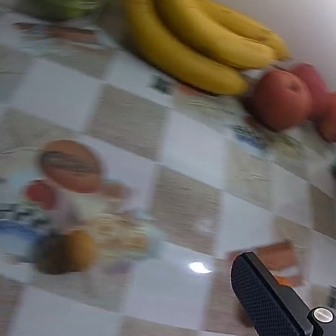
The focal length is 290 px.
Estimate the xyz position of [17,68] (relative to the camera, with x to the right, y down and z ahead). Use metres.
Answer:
(-0.131, -0.091, 0.223)

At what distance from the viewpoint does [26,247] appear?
17.0cm

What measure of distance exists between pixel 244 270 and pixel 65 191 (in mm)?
142

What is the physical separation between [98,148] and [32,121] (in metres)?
0.058

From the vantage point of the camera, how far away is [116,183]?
0.221 m

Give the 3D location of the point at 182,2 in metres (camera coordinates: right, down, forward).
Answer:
(0.023, -0.170, 0.265)

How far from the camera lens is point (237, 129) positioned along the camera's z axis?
315mm

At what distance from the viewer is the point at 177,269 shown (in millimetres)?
214

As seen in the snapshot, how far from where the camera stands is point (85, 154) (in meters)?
0.219

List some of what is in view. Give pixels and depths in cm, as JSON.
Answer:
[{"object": "checked tablecloth", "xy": [151, 128], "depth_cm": 25.9}, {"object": "small brown kiwi", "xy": [73, 250], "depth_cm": 16.6}]

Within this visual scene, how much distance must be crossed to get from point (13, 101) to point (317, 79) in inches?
15.05

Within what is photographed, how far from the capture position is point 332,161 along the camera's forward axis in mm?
400

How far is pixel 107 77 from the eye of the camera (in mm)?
263

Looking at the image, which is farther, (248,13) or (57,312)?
(248,13)

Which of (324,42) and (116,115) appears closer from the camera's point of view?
(116,115)

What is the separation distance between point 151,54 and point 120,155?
124 mm

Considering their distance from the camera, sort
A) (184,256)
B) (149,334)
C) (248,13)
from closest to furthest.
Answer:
1. (149,334)
2. (184,256)
3. (248,13)

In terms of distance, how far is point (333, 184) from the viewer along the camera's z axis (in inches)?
14.74
